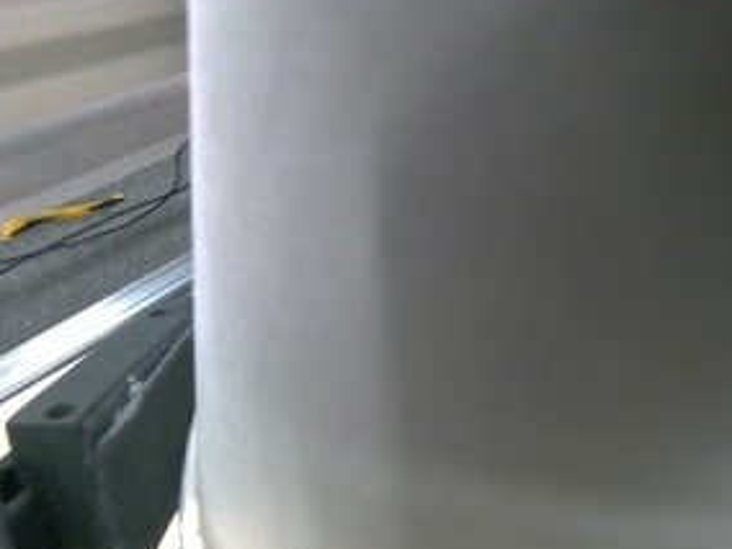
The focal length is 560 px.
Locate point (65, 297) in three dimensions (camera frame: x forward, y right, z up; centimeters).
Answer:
(128.8, -65.0, -5.1)

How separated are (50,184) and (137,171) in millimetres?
215

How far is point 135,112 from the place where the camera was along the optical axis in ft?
6.04

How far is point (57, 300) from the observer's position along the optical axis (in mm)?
1282

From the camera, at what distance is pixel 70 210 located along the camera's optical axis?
1.47m

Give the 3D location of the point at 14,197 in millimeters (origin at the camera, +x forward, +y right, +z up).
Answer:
(1512, -887, 196)

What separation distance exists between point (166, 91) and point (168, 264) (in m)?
0.72

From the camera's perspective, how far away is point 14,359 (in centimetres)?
113.1

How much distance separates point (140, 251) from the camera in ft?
4.63

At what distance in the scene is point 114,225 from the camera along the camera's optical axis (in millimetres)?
1463

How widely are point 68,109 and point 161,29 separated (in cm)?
31.2

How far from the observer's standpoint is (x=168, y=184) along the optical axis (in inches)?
63.31

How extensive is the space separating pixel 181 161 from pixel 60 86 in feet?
1.25

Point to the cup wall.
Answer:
(573, 279)

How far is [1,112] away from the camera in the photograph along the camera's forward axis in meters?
1.30
